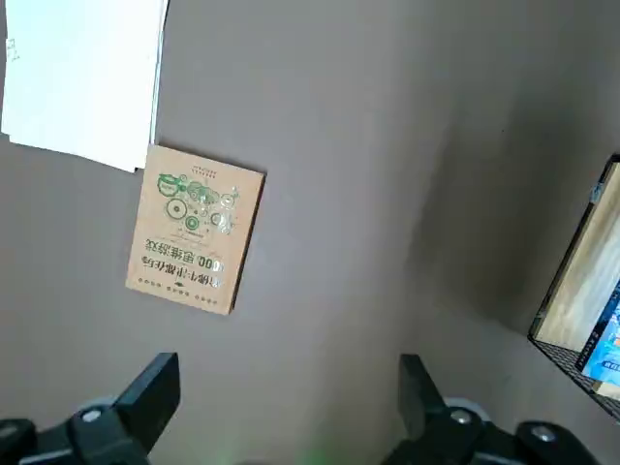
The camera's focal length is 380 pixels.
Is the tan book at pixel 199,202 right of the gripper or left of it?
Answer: left
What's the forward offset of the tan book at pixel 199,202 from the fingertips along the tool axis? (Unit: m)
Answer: 0.405
